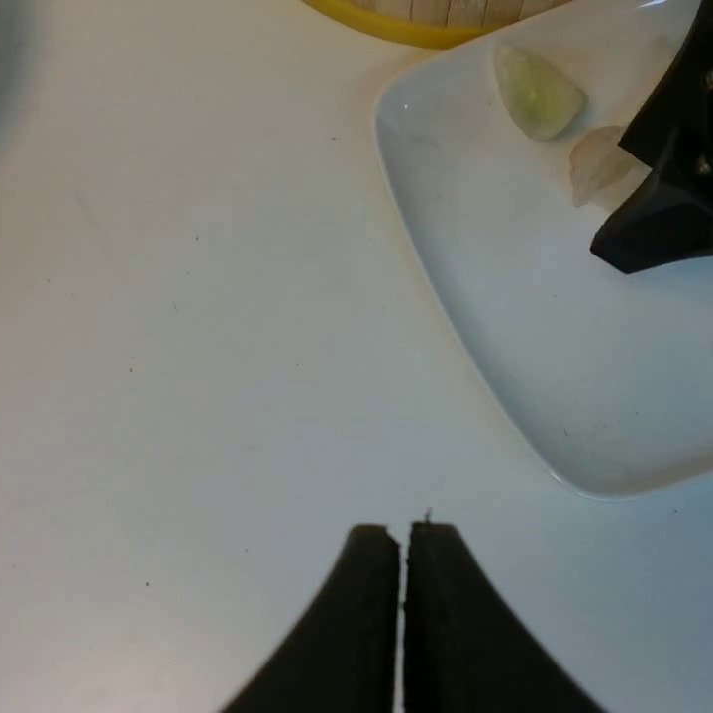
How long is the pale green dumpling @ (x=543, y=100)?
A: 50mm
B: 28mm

A

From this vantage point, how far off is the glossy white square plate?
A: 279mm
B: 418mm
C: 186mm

B

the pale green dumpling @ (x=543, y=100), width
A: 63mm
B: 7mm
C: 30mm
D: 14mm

C

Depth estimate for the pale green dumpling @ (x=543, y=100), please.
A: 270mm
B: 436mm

B

